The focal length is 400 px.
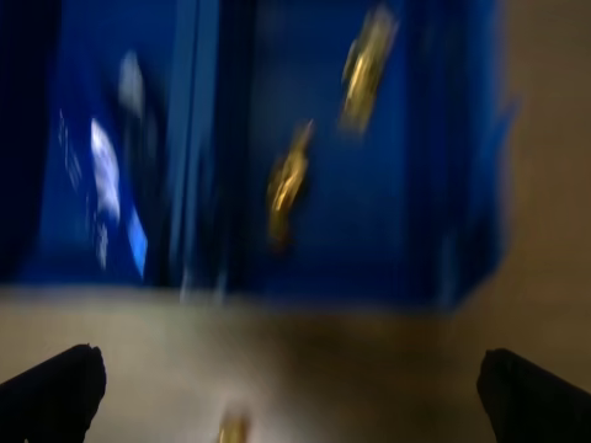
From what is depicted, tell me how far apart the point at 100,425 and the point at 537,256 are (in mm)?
232

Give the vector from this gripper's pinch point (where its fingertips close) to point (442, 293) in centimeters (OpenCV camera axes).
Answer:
(5.8, -0.3, 6.0)

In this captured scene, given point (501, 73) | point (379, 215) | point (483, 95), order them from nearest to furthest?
point (483, 95), point (379, 215), point (501, 73)

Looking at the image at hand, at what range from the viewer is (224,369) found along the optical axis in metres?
0.19

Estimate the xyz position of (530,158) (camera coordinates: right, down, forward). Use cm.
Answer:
(12.7, -3.4, 21.7)

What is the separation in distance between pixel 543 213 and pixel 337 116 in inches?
4.75

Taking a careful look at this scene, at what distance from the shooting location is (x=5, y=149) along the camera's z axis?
0.567ft

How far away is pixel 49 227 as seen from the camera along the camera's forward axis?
0.643ft

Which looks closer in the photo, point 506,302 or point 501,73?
point 506,302

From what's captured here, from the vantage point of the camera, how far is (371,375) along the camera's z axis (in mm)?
196

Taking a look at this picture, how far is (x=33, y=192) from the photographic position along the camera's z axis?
0.19 meters

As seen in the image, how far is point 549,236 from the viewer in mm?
211

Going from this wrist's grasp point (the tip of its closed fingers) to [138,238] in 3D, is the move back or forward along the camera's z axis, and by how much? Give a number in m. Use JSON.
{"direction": "forward", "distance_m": 0.047}

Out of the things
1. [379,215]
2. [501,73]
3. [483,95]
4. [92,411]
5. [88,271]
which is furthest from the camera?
[501,73]

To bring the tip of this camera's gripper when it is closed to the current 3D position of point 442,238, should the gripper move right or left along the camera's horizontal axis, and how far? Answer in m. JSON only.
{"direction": "right", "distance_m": 0.058}

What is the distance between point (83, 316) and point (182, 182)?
114mm

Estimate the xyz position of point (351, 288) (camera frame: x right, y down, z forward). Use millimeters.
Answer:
(25, 29, 176)

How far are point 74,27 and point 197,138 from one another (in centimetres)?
14.3

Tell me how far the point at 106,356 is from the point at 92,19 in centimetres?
17.4

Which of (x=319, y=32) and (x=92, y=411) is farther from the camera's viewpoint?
(x=319, y=32)

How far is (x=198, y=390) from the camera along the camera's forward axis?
191 millimetres

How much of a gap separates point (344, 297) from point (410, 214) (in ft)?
0.19

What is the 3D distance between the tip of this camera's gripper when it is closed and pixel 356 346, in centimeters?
10.7

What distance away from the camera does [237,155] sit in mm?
174

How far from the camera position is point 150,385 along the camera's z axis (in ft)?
0.63

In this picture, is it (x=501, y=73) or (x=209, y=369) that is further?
(x=501, y=73)

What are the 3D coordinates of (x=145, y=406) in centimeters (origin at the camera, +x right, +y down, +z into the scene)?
(-7.1, 8.8, 18.9)
